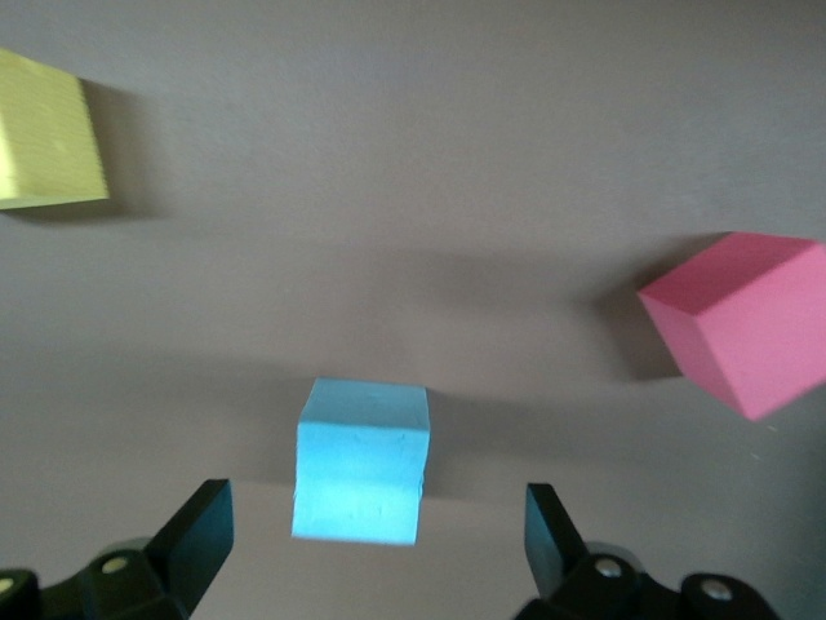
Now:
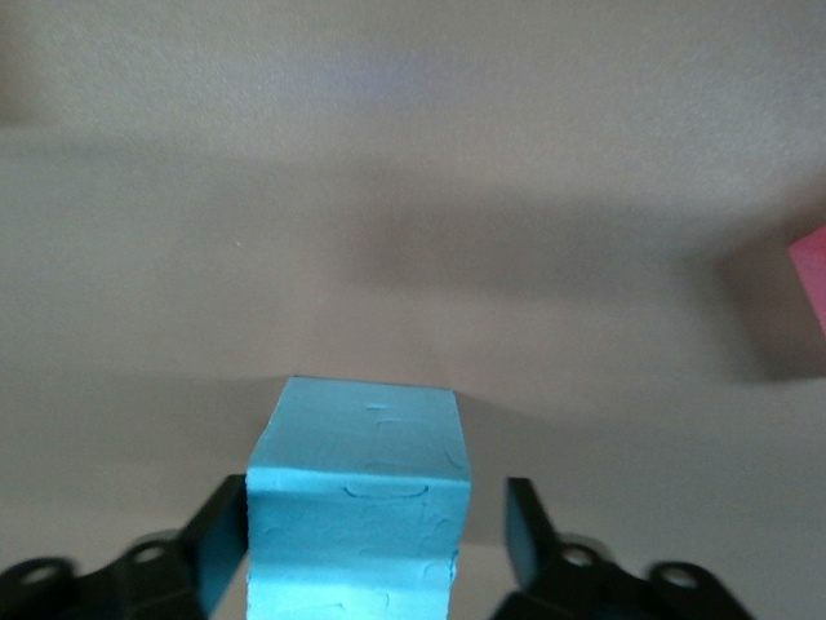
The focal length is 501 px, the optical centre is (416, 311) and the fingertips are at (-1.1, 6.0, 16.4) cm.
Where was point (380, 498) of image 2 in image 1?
[376, 442]
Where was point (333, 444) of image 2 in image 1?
[348, 412]
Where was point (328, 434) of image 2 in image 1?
[344, 408]
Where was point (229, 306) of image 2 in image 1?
[278, 331]
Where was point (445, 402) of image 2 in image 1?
[419, 393]
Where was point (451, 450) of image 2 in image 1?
[419, 416]
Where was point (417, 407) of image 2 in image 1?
[401, 396]
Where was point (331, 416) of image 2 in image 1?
[345, 399]
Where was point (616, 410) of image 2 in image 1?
[533, 399]
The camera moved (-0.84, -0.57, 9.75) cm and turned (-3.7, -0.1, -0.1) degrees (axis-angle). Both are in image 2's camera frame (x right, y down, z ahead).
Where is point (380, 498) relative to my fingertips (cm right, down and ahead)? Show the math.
Same point in image 1: (376, 442)
Lens distortion: small
With the camera's turn undone = (376, 442) rotated by (3.7, 0.1, 0.1) degrees = (377, 408)
Parallax in y = 408 − 498 = -90 px
Pixels from centre = 408 − 311 = 97 px
Depth = (focal length × move down − pixels from centre × move ahead) / parallax = (501 × (-0.57) − 97 × 9.75) / (-90) = (-285.57 − 945.75) / (-90) = -1231.32 / (-90) = 13.7 cm
Right of the camera = (x − centre x) × depth / focal length = (380 − 416) × 13.7 / 501 = -1.0 cm
Down from the camera = (y − centre y) × depth / focal length = (498 − 311) × 13.7 / 501 = 5.1 cm
Offset = (right, down, depth) − fingertips = (-1.0, 5.1, 13.7) − (-1.1, 6.0, 16.4) = (0.1, -0.9, -2.7) cm
Would the fingertips close on that exact spot? maybe
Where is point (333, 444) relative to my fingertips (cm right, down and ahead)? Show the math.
Same point in image 1: (348, 412)
Lens distortion: small
With the camera's turn undone = (348, 412) rotated by (3.7, 0.1, 0.1) degrees = (349, 379)
Parallax in y = 379 − 444 = -65 px
Pixels from centre = 379 − 311 = 68 px
Depth = (focal length × move down − pixels from centre × move ahead) / parallax = (501 × (-0.57) − 68 × 9.75) / (-65) = (-285.57 − 663) / (-65) = -948.57 / (-65) = 14.6 cm
Right of the camera = (x − centre x) × depth / focal length = (333 − 416) × 14.6 / 501 = -2.4 cm
Down from the camera = (y − centre y) × depth / focal length = (444 − 311) × 14.6 / 501 = 3.9 cm
Offset = (right, down, depth) − fingertips = (-2.4, 3.9, 14.6) − (-1.1, 6.0, 16.4) = (-1.3, -2.1, -1.8) cm
Would the fingertips close on that exact spot? no
